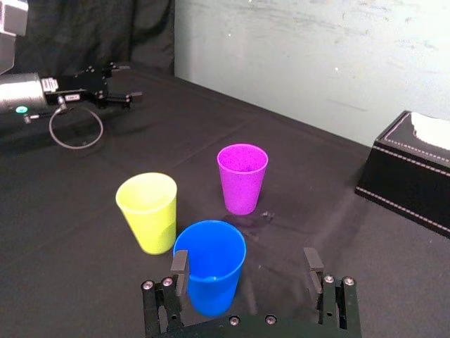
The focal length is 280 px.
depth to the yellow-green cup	12.9 in
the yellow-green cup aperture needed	2.2 in
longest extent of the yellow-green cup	3.6 in
